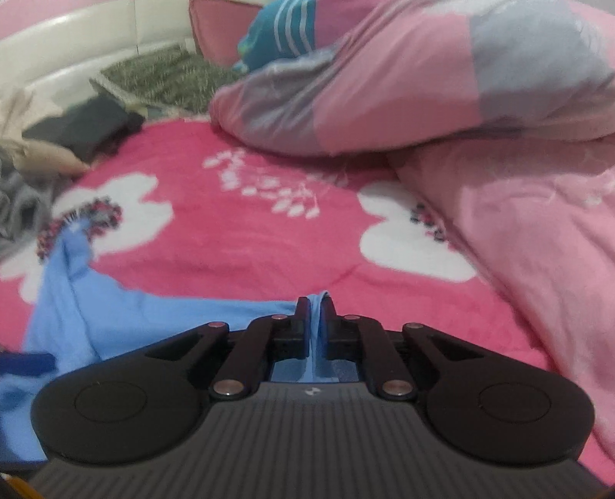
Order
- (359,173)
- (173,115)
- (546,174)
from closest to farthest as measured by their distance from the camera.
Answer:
(546,174) → (359,173) → (173,115)

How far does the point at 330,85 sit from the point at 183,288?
22.8cm

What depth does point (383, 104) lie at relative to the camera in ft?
0.749

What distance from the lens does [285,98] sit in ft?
0.983

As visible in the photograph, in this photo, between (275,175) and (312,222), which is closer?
(312,222)

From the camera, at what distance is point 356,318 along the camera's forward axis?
10.2 centimetres

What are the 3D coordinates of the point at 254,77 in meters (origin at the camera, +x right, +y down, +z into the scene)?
(-0.071, -0.197, 0.310)

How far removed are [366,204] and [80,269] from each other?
285mm

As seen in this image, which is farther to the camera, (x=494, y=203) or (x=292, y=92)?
(x=292, y=92)

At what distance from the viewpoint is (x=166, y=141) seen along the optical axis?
45.0 centimetres

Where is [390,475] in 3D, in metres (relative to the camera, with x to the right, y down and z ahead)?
(0.012, 0.037, 0.032)

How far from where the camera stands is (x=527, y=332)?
15.2 cm

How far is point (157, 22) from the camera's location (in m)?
0.631

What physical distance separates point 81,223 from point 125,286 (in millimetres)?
157

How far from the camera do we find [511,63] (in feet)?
0.478

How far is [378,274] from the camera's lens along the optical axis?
0.675ft

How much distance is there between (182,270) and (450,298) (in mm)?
201

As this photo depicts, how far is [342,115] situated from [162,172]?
0.249m

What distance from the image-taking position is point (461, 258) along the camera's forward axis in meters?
0.221

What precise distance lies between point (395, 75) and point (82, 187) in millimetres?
445

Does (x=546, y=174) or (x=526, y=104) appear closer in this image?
(x=526, y=104)

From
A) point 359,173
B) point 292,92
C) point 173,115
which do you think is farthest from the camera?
point 173,115

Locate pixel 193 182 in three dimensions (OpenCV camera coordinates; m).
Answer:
(-0.140, -0.065, 0.317)
